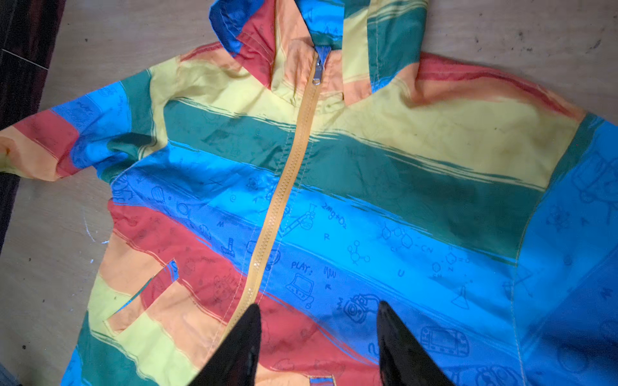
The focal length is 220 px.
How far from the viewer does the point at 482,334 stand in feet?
0.511

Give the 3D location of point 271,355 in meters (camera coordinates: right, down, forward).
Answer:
(-0.036, 0.142, 0.201)

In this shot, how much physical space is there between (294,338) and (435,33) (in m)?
0.293

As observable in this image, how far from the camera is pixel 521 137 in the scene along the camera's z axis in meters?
0.165

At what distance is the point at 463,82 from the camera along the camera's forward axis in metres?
0.182

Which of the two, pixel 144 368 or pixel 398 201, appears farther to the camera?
pixel 144 368

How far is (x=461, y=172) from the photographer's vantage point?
176 mm

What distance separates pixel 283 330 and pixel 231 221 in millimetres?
116

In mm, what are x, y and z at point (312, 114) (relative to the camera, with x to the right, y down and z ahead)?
(3, -76, 226)

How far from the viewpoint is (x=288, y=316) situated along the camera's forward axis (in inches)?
8.21

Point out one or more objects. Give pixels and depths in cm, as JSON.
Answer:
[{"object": "slider", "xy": [316, 71], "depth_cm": 22.9}]

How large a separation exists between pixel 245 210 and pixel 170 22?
313 mm

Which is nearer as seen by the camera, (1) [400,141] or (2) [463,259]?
(2) [463,259]

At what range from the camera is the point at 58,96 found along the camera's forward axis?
16.32 inches

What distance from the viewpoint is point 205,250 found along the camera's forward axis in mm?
253

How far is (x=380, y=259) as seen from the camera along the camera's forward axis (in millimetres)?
187

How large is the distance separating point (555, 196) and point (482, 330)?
0.105 metres
